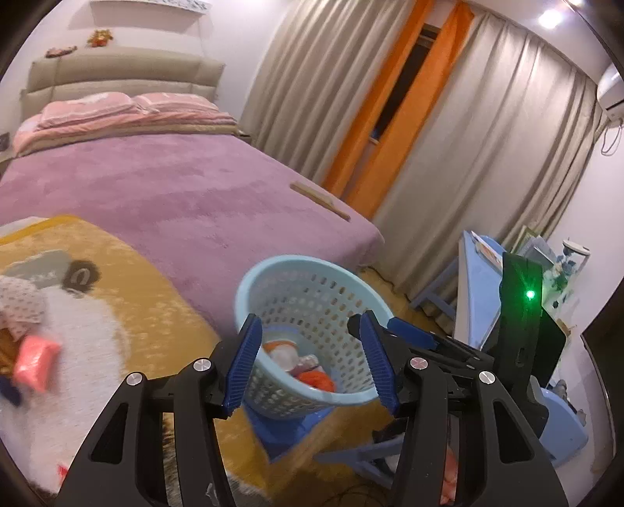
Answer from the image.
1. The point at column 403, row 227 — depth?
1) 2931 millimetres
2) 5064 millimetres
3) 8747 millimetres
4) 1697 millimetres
4) 1697 millimetres
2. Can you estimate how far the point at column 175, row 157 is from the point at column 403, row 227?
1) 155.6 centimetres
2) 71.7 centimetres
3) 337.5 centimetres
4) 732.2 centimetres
1) 155.6 centimetres
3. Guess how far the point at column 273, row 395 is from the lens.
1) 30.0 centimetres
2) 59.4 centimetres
1) 30.0 centimetres
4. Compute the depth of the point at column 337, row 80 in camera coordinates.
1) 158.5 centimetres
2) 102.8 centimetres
1) 158.5 centimetres
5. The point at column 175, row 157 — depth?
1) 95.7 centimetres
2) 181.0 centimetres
1) 95.7 centimetres
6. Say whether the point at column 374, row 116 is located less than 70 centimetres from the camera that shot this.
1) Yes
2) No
2) No
